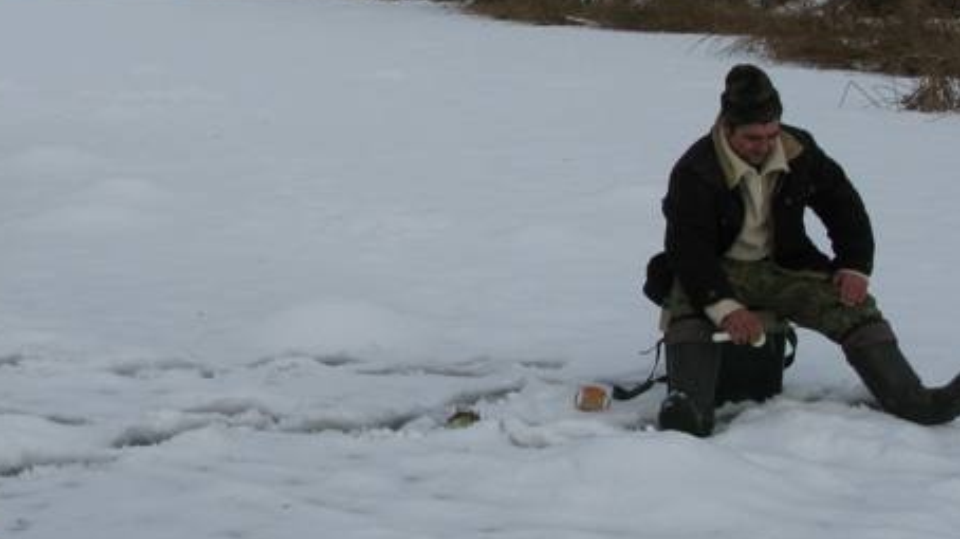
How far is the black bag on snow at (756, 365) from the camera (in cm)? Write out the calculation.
Edges: (791, 326), (718, 408)
Physical span ≈ 37.4 cm
Span in pixels = √((791 − 718)² + (408 − 326)²) = 110 px
Focal length ≈ 1630 px
Distance = focal length × physical span / span in pixels = 1630 × 37.4 / 110 = 554.2 cm
